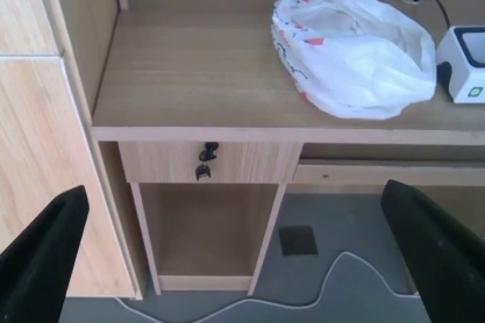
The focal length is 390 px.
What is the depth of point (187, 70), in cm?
63.7
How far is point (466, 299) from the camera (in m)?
0.089
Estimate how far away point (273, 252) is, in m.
1.221
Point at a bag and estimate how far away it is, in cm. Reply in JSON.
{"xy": [355, 55], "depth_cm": 52.6}
